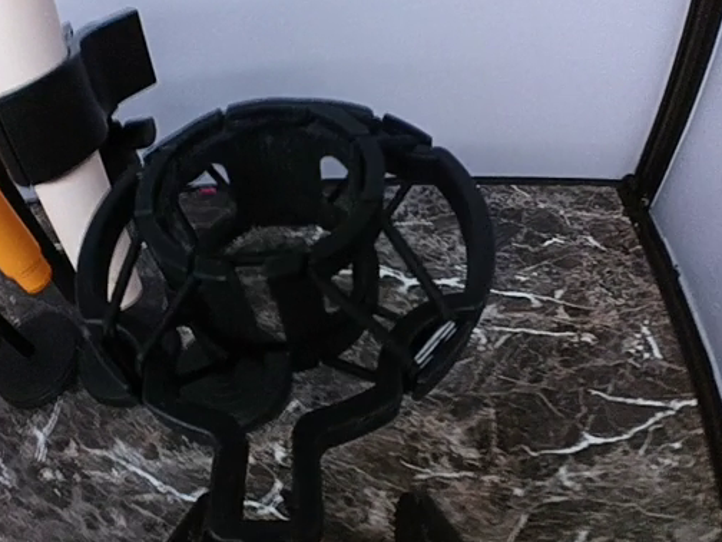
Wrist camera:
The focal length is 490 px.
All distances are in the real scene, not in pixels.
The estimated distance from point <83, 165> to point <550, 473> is 388 millimetres.
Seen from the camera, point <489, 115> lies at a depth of 541 millimetres.
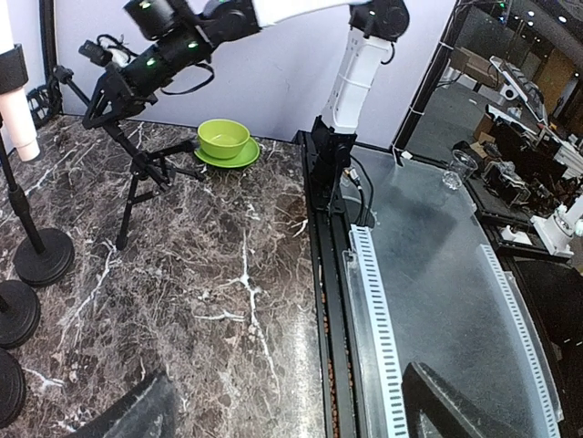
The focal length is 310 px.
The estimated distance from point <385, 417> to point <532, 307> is 508 millimetres.
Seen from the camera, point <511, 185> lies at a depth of 2499 millimetres.
